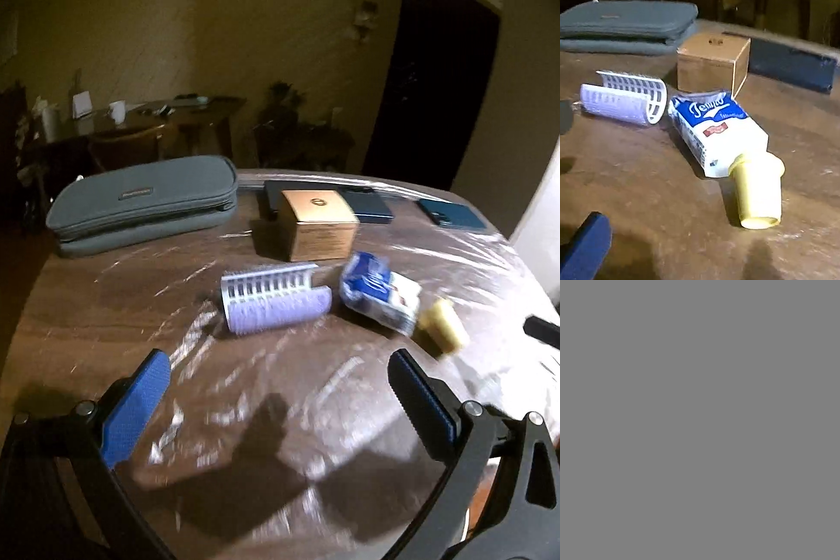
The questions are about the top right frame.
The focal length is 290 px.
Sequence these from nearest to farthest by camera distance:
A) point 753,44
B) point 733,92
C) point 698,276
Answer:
point 698,276 < point 733,92 < point 753,44

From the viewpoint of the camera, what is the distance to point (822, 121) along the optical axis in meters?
0.273

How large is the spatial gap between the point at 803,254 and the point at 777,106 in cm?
16.3

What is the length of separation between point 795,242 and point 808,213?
27 millimetres

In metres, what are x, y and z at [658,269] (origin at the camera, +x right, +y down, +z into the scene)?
(-0.029, 0.084, 0.170)

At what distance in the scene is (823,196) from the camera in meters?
0.208

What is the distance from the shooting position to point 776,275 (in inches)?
6.48

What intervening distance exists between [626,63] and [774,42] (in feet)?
0.665

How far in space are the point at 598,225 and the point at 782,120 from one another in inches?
8.56

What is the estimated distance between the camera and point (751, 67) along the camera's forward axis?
0.327 meters

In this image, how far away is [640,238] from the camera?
187mm

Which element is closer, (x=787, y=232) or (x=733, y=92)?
(x=787, y=232)

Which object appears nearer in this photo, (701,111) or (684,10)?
(701,111)

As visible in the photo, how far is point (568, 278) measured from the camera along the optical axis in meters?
0.073

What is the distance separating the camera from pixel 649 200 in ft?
0.693

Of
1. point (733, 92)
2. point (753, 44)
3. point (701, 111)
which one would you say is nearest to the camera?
point (701, 111)

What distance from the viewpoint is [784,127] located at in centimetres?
26.8

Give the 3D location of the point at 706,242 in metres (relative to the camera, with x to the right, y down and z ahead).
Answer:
(0.004, 0.069, 0.185)

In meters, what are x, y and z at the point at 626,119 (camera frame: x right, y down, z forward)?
(-0.069, -0.019, 0.261)

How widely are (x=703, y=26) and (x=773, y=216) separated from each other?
368 millimetres

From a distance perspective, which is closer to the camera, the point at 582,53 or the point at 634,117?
the point at 634,117

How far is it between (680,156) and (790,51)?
21.5 cm

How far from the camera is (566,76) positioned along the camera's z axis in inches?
13.74
